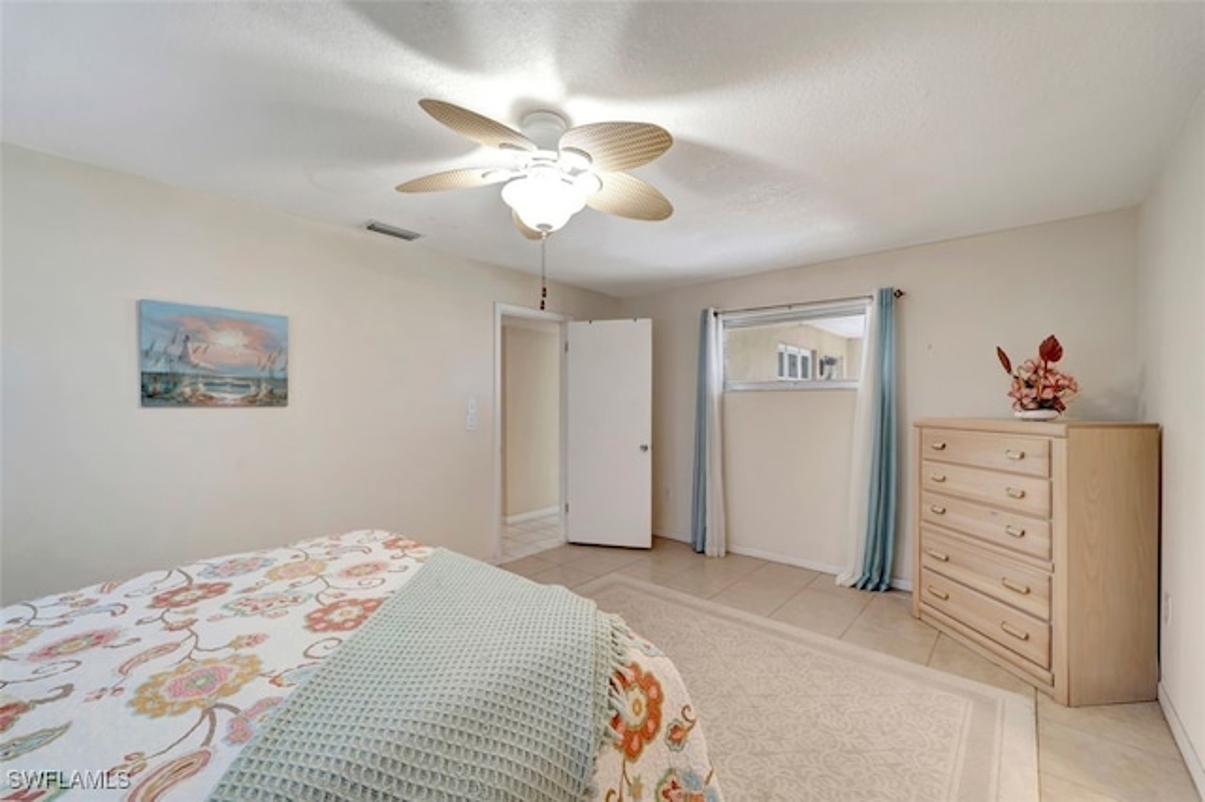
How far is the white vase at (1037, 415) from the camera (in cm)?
235.5
